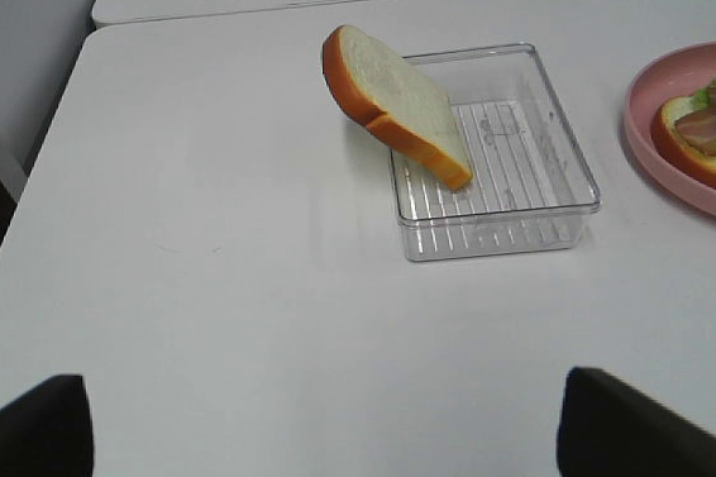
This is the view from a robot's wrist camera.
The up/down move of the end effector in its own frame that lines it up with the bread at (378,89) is 22 mm up.
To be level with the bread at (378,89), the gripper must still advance 352 mm.
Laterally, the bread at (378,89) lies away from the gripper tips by 44 mm to the right.
